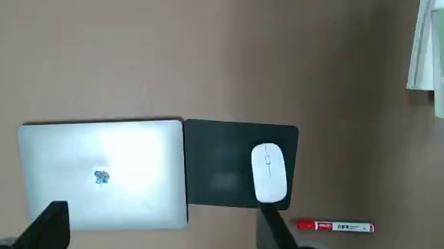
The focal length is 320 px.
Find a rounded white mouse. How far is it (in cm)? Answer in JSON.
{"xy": [269, 173], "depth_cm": 56.5}
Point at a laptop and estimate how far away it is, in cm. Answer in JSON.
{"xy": [105, 176], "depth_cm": 59.3}
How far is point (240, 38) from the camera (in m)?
0.558
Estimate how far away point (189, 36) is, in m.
0.560
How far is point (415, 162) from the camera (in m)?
0.578
